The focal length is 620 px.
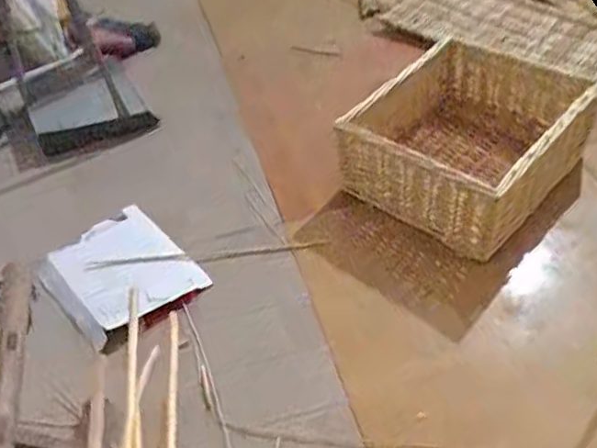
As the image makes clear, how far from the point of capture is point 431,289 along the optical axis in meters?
1.114

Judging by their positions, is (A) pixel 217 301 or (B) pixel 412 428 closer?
(B) pixel 412 428

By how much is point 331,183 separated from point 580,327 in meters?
0.670

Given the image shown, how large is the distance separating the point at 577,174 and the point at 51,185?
115.5 centimetres

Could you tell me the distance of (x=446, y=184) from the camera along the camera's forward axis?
3.551ft

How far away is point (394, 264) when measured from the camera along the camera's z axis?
3.748 feet

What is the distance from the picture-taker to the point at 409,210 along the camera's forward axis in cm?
115.5

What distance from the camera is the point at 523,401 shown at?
956 millimetres

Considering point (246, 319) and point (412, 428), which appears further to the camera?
point (246, 319)

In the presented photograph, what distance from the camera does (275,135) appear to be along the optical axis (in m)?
1.377

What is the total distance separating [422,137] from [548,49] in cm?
54.4

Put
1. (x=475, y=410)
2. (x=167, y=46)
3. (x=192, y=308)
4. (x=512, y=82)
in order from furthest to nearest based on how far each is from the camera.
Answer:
1. (x=167, y=46)
2. (x=512, y=82)
3. (x=192, y=308)
4. (x=475, y=410)

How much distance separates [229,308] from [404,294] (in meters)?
0.321

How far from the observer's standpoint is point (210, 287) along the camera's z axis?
3.650 feet

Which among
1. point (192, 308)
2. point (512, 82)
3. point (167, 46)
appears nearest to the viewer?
point (192, 308)

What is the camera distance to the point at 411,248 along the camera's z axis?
1148 millimetres

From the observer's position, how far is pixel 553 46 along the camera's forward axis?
5.475 ft

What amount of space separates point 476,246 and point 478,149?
0.355 metres

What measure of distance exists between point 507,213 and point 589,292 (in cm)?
18.8

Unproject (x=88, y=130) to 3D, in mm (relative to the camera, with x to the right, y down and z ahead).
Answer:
(-495, -220, 1462)

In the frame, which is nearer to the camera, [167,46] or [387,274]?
[387,274]

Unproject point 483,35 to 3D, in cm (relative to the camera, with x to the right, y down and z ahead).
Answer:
(54.4, -55.5, 182.2)

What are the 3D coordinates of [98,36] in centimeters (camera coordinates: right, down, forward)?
(-65.7, -61.8, 204.3)
